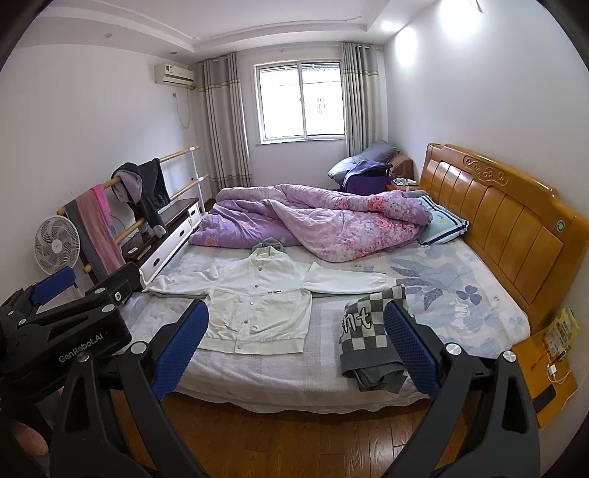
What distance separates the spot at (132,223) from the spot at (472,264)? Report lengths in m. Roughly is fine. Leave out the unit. 2.76
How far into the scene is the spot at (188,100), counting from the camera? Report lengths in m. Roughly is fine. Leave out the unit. 2.78
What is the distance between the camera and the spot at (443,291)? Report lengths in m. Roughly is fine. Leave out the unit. 0.93
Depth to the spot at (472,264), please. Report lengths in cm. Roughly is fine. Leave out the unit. 104
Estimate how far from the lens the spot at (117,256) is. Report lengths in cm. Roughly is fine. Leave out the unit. 139
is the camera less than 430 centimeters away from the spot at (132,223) yes
